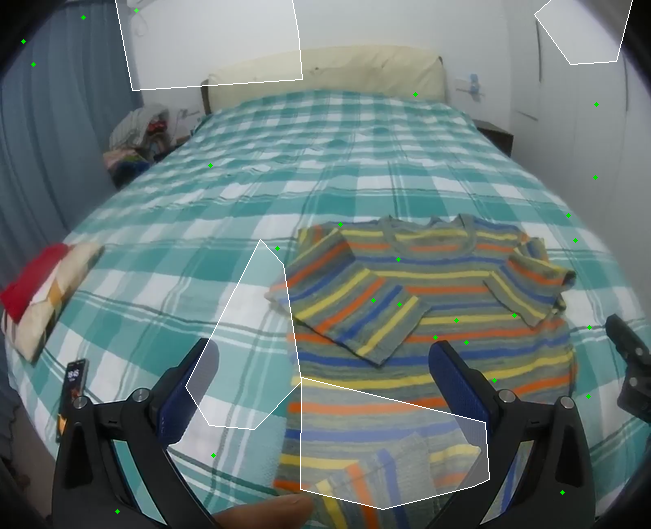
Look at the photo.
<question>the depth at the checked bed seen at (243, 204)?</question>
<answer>50.5 cm</answer>
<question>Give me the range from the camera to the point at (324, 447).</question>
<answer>17.1 cm</answer>
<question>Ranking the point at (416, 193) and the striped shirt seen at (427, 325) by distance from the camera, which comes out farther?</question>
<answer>The point at (416, 193)</answer>
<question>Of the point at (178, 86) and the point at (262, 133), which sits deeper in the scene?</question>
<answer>The point at (178, 86)</answer>
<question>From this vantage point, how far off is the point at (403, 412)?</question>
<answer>18.5 cm</answer>
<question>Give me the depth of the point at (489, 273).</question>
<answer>28.7 cm</answer>
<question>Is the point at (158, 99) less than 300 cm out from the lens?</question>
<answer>Yes</answer>
